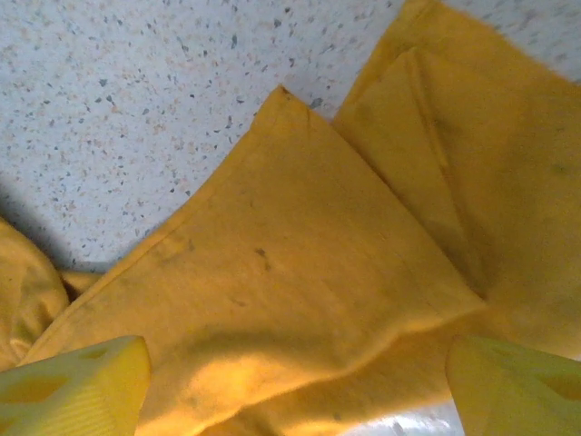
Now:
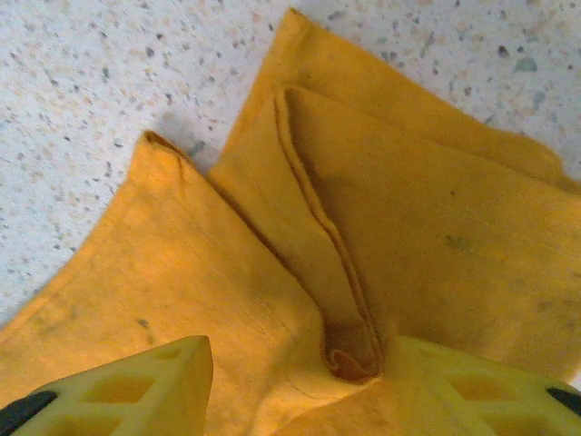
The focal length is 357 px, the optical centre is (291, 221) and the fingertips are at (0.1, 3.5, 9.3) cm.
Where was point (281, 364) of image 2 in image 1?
[391, 289]
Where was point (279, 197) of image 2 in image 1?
[402, 139]
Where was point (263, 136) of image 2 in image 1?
[393, 88]
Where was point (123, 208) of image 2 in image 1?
[244, 154]
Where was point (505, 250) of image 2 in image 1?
out of view
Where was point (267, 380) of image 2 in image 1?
[378, 304]
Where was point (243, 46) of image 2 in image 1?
[363, 19]
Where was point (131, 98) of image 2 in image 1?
[256, 61]
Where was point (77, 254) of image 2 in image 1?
[194, 196]
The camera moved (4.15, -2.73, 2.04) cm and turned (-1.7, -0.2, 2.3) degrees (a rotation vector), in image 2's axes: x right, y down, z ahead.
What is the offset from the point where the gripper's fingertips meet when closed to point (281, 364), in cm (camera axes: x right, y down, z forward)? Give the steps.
In image 1: (391, 289)
Lens distortion: small
Without the rotation = (391, 289) rotated by (1.7, 0.2, -2.3) degrees = (394, 274)
Parallax in x = 394 - 281 = 113 px
Pixels from centre = 394 - 291 = 103 px
Depth = (focal length * move right - pixels from centre * move ahead) / parallax = (357 * 4.15 - 103 * 2.04) / 113 = (1481.55 - 210.12) / 113 = 1271.43 / 113 = 11.3 cm
Right of the camera = (x - centre x) * depth / focal length = (281 - 291) * 11.3 / 357 = -0.3 cm
Down from the camera = (y - centre y) * depth / focal length = (364 - 221) * 11.3 / 357 = 4.5 cm
From the fingertips = (right, down, depth) - fingertips = (-0.3, 4.5, 11.3) - (0.1, 3.5, 9.3) = (-0.4, 1.0, 2.0) cm
If I closed now, would that point be between the fingertips? maybe
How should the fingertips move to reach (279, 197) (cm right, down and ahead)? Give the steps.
In image 1: (402, 139)
Lens distortion: small
Without the rotation = (402, 139) rotated by (1.7, 0.2, -2.3) degrees = (401, 123)
Parallax in x = 401 - 279 = 122 px
Pixels from centre = 401 - 291 = 110 px
Depth = (focal length * move right - pixels from centre * move ahead) / parallax = (357 * 4.15 - 110 * 2.04) / 122 = (1481.55 - 224.4) / 122 = 1257.15 / 122 = 10.3 cm
Right of the camera = (x - centre x) * depth / focal length = (279 - 291) * 10.3 / 357 = -0.3 cm
Down from the camera = (y - centre y) * depth / focal length = (197 - 221) * 10.3 / 357 = -0.7 cm
From the fingertips = (right, down, depth) - fingertips = (-0.3, -0.7, 10.3) - (0.1, 3.5, 9.3) = (-0.4, -4.2, 1.0) cm
If I closed now, would that point be between the fingertips? no
